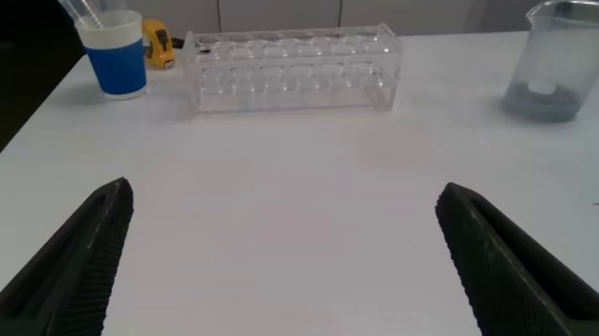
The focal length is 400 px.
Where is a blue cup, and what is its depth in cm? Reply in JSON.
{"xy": [112, 42], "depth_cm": 46.2}
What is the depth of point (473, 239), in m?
0.097
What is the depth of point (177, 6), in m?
1.233
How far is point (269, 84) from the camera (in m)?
0.457
